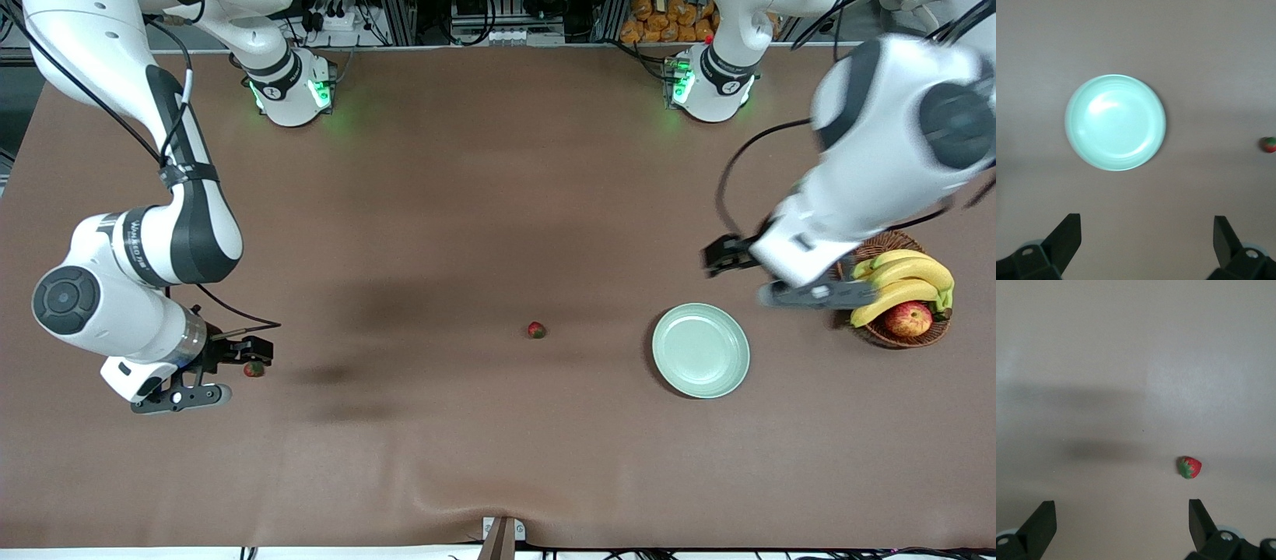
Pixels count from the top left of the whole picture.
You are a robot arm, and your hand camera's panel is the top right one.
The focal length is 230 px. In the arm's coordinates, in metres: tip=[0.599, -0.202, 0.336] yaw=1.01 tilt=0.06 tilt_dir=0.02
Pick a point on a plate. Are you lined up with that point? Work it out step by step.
Plate: at (1115, 122)
Where the gripper would land: (1151, 151)
Offset right in the image ≈ -0.075 m
Offset up in the image ≈ 0.061 m
Image right, in the arm's axes = (cos(yaw), sin(yaw)) = (cos(1.01), sin(1.01)) = (0.532, 0.847)
Image up, in the arm's axes = (-sin(yaw), cos(yaw)) = (-0.847, 0.532)
Move = offset right · image right + offset up · image up = -0.075 · (0.532, 0.847) + 0.061 · (-0.847, 0.532) = (-0.092, -0.031) m
Target = tip + move = (0.599, -0.202) + (-0.092, -0.031) = (0.507, -0.233) m
Distance to move = √((-0.092)² + (-0.031)²) = 0.097 m
Lined up (within 0.02 m)? 0.097 ≥ 0.02, so no
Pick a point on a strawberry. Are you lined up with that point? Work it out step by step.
Strawberry: at (1269, 145)
Where the gripper would land: (1151, 151)
Offset right in the image ≈ 0.257 m
Offset up in the image ≈ 0.005 m
Image right, in the arm's axes = (cos(yaw), sin(yaw)) = (cos(1.01), sin(1.01)) = (0.532, 0.847)
Image up, in the arm's axes = (-sin(yaw), cos(yaw)) = (-0.847, 0.532)
Move = offset right · image right + offset up · image up = 0.257 · (0.532, 0.847) + 0.005 · (-0.847, 0.532) = (0.132, 0.220) m
Target = tip + move = (0.599, -0.202) + (0.132, 0.220) = (0.731, 0.018) m
Distance to move = √(0.132² + 0.220²) = 0.257 m
Lined up (within 0.02 m)? 0.257 ≥ 0.02, so no
